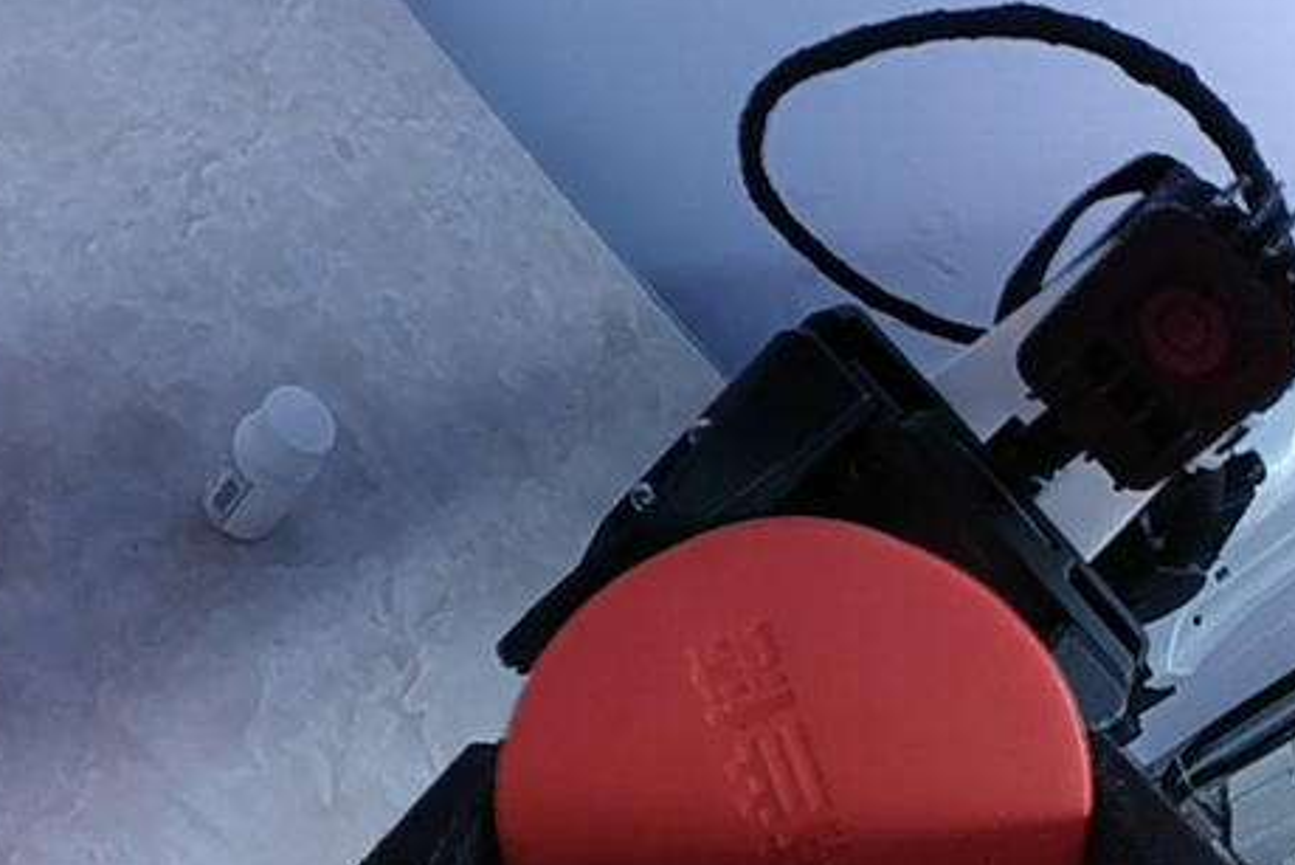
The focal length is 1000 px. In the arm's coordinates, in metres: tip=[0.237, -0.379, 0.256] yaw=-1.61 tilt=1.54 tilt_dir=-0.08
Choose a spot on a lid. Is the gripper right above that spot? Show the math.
Lid: at (798, 750)
Going straight down, the gripper lands: below the image
Error right in the image: about -0.015 m
Error up in the image: about -0.011 m (measured in the arm's xy plane; from this camera angle, the point appears above the landing spot)
Image right, in the arm's axes = (cos(yaw), sin(yaw)) = (cos(-1.61), sin(-1.61)) = (-0.039, -0.999)
Image up, in the arm's axes = (-sin(yaw), cos(yaw)) = (0.999, -0.039)
Move = error right * image right + error up * image up = -0.015 * (-0.039, -0.999) + (-0.011) * (0.999, -0.039) = (-0.010, 0.015) m
Target = tip + move = (0.237, -0.379) + (-0.010, 0.015) = (0.227, -0.364) m
Length of the move = sqrt((-0.010)^2 + 0.015^2) = 0.018 m
Lined up (within 0.02 m)? 0.018 < 0.02, so yes
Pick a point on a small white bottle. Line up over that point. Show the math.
Small white bottle: at (277, 449)
Going straight down, the gripper lands: below the image
Error right in the image: about -0.053 m
Error up in the image: about 0.189 m
Image right, in the arm's axes = (cos(yaw), sin(yaw)) = (cos(-1.61), sin(-1.61)) = (-0.039, -0.999)
Image up, in the arm's axes = (-sin(yaw), cos(yaw)) = (0.999, -0.039)
Move = error right * image right + error up * image up = -0.053 * (-0.039, -0.999) + 0.189 * (0.999, -0.039) = (0.191, 0.046) m
Target = tip + move = (0.237, -0.379) + (0.191, 0.046) = (0.428, -0.333) m
Length of the move = sqrt(0.191^2 + 0.046^2) = 0.196 m
Lined up to begin with (within 0.02 m)? 0.196 >= 0.02, so no
